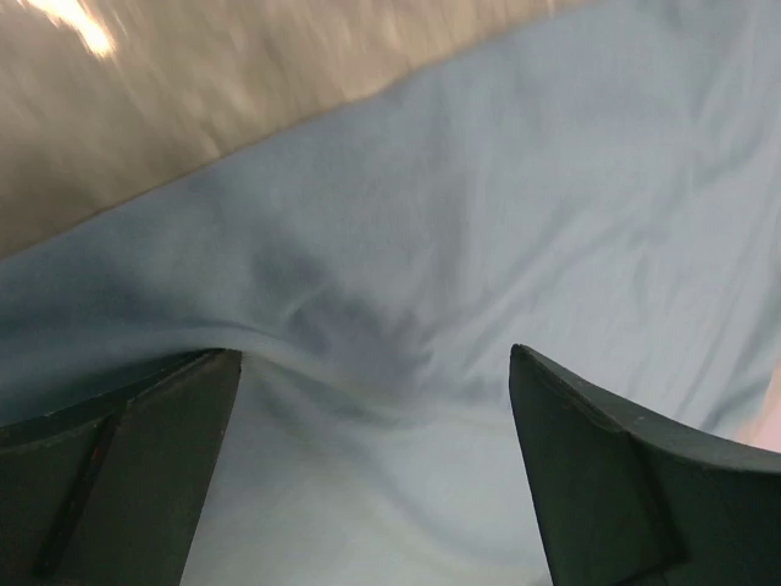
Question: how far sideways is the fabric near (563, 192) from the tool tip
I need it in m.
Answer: 0.087 right

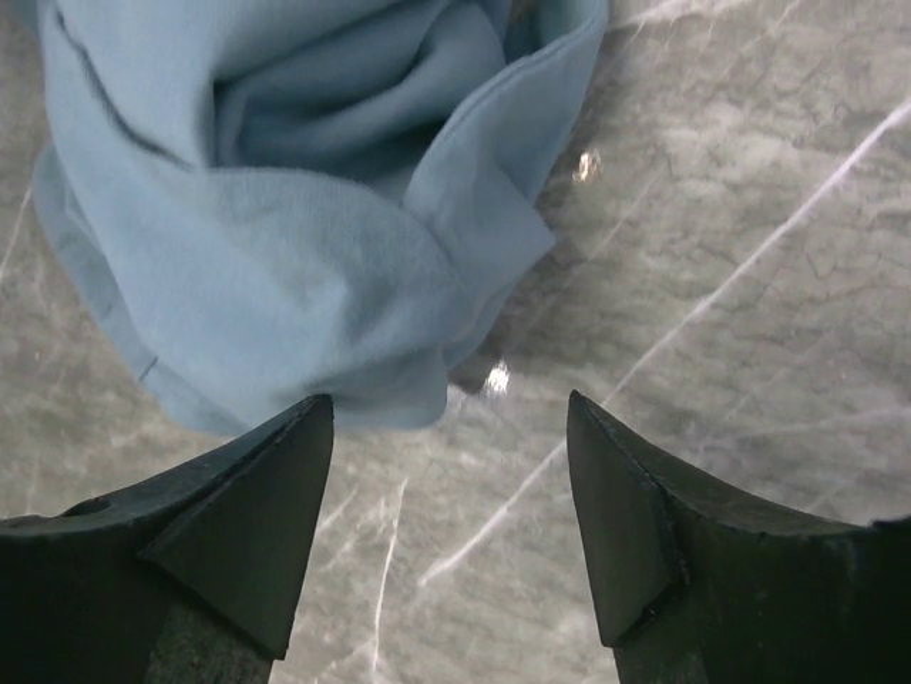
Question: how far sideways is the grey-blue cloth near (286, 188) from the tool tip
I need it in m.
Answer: 0.033 left

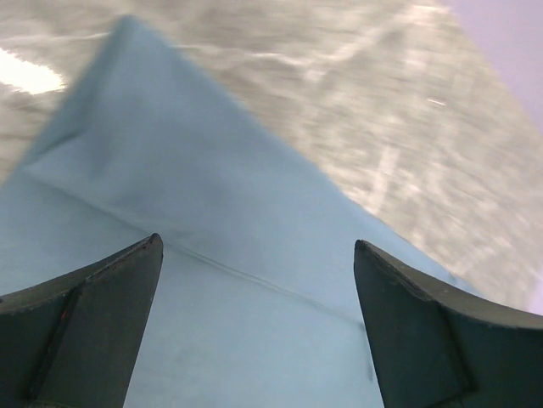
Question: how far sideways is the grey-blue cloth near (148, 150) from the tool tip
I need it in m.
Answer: 0.087 left

